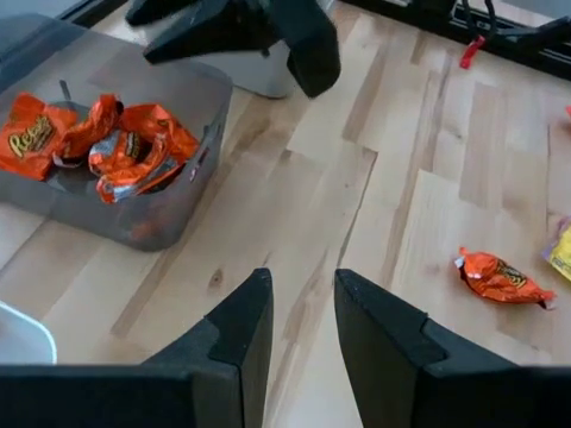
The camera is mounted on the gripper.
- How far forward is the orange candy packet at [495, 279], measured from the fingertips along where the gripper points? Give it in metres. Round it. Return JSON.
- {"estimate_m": 0.18}
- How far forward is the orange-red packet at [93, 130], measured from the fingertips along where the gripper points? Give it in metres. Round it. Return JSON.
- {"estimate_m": 0.23}
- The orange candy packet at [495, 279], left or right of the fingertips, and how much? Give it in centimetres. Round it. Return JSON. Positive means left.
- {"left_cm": -17}
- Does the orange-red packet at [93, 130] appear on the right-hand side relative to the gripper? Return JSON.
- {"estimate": false}
